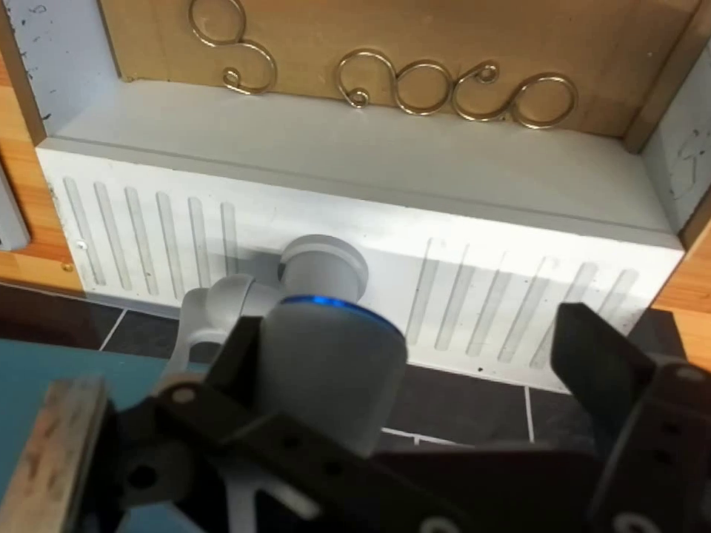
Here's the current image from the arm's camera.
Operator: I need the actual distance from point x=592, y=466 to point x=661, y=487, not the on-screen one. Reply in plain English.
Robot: Point x=592, y=466 and point x=661, y=487 are 1.5 centimeters apart.
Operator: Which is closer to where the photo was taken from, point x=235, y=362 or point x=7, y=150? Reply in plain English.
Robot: Between point x=235, y=362 and point x=7, y=150, the one that comes first in depth is point x=235, y=362.
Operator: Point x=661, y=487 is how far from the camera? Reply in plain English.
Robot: Relative to the camera, point x=661, y=487 sits at a depth of 7.8 centimeters.
